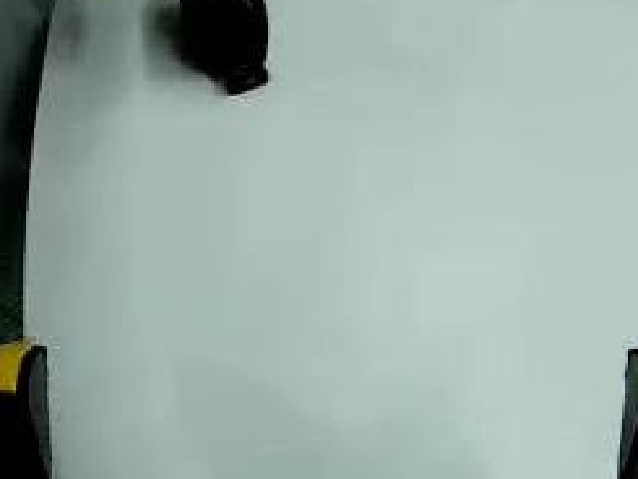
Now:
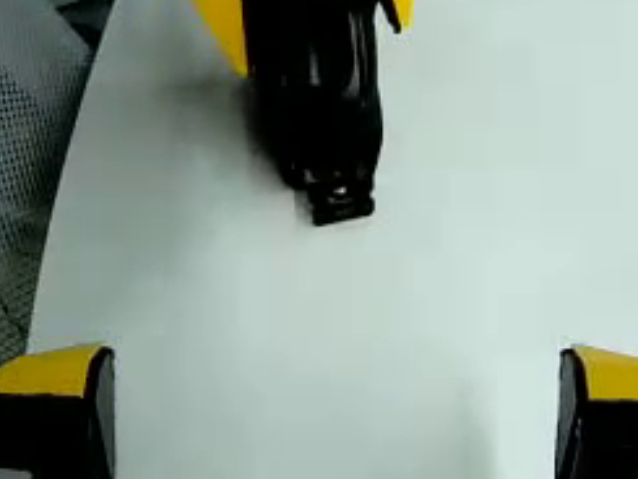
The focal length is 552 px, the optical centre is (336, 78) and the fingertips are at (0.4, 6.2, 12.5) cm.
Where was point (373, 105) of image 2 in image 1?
[261, 13]
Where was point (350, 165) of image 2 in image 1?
[254, 56]
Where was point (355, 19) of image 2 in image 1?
out of view
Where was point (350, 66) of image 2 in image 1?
out of view
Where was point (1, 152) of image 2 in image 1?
out of view
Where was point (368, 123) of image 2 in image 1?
[259, 29]
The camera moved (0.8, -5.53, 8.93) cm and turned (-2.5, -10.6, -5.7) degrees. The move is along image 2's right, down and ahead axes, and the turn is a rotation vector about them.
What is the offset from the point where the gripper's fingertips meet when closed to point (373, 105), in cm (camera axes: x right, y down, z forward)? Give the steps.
Match in image 1: (261, 13)
Lens distortion: small
Corrected for the turn = (261, 13) rotated by (2.5, 10.6, 5.7) degrees = (371, -13)
Disparity in y = -13 - 105 = -118 px
Pixels from centre = -13 - 78 = -91 px
Depth = (focal length * move down - pixels from centre * move ahead) / disparity = (552 * (-5.53) - (-91) * 8.93) / (-118) = (-3052.56 - (-812.63)) / (-118) = -2239.93 / (-118) = 19.0 cm
Right of the camera = (x - centre x) * depth / focal length = (373 - 336) * 19.0 / 552 = 1.3 cm
Down from the camera = (y - centre y) * depth / focal length = (105 - 78) * 19.0 / 552 = 0.9 cm
From the fingertips = (right, down, depth) - fingertips = (1.3, 0.9, 19.0) - (0.4, 6.2, 12.5) = (0.9, -5.3, 6.5) cm
Would closing now pinch that exact spot? no
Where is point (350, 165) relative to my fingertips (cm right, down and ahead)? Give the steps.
Match in image 1: (254, 56)
Lens distortion: small
Corrected for the turn = (254, 56) rotated by (2.5, 10.6, 5.7) degrees = (360, 29)
Disparity in y = 29 - 165 = -136 px
Pixels from centre = 29 - 78 = -49 px
Depth = (focal length * move down - pixels from centre * move ahead) / disparity = (552 * (-5.53) - (-49) * 8.93) / (-136) = (-3052.56 - (-437.57)) / (-136) = -2614.99 / (-136) = 19.2 cm
Right of the camera = (x - centre x) * depth / focal length = (350 - 336) * 19.2 / 552 = 0.5 cm
Down from the camera = (y - centre y) * depth / focal length = (165 - 78) * 19.2 / 552 = 3.0 cm
From the fingertips = (right, down, depth) - fingertips = (0.5, 3.0, 19.2) - (0.4, 6.2, 12.5) = (0.1, -3.2, 6.7) cm
Would closing now pinch that exact spot? no
